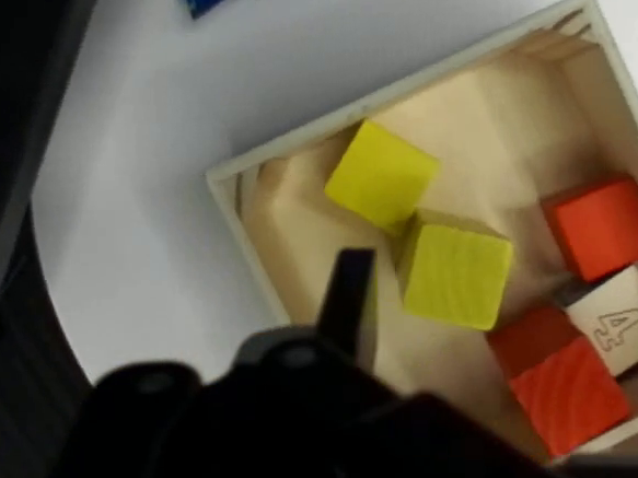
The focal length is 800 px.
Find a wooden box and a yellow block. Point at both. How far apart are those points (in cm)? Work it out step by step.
Wooden box: at (402, 86), depth ~ 24.7 cm
Yellow block: at (457, 275), depth ~ 24.5 cm
Difference across the image ~ 6.0 cm
Depth difference = 24.7 - 24.5 = 0.2 cm
Straight-line distance = sqrt(difference across the image**2 + depth difference**2) = sqrt(6.0**2 + 0.2**2) = 6.0 cm
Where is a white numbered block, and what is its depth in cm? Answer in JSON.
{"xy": [623, 322], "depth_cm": 27.8}
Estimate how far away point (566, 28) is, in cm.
24.8
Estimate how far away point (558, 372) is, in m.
0.250
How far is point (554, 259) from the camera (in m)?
0.308
